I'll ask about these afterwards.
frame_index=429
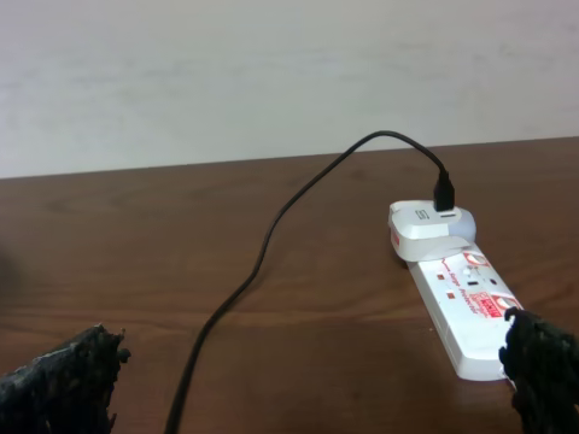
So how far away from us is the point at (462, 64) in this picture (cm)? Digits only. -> 55.4
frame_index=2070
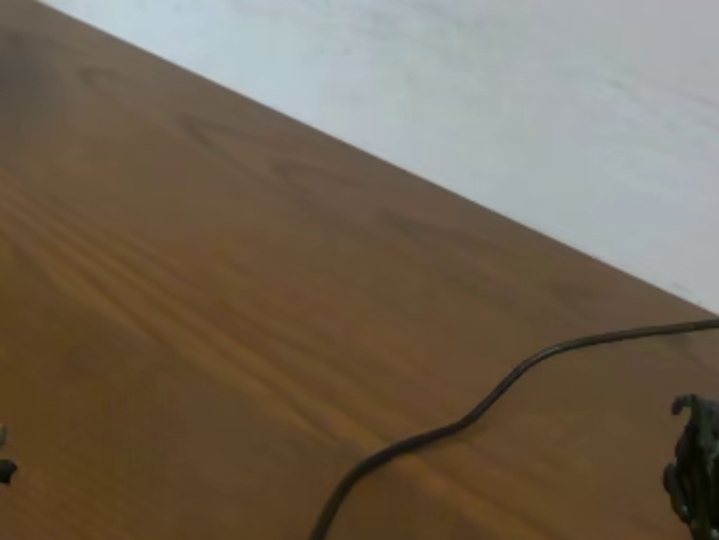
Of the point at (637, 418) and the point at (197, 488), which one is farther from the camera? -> point at (637, 418)
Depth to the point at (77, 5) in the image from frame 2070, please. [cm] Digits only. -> 68.3
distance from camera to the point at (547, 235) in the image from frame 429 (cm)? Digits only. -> 38.9
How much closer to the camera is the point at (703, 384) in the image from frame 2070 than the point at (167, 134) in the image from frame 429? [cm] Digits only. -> 12.1
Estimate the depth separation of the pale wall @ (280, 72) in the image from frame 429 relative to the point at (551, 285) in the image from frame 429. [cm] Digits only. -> 23.0
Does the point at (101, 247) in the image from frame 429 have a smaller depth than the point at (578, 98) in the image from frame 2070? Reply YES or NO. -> YES
